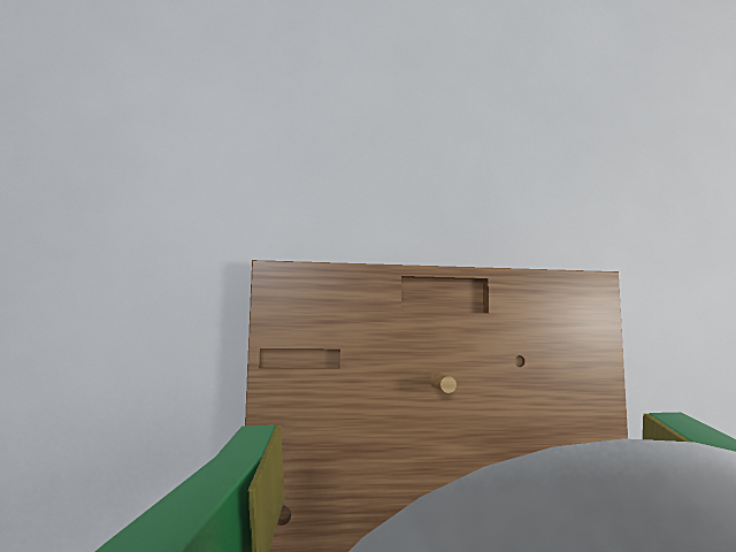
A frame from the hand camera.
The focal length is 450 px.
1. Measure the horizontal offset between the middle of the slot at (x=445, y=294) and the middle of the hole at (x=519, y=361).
49 mm.
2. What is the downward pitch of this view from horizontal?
79 degrees.
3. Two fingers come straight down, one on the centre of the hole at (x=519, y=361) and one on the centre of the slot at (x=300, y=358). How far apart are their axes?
107 mm.
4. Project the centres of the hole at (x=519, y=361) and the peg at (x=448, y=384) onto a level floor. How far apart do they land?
43 mm.
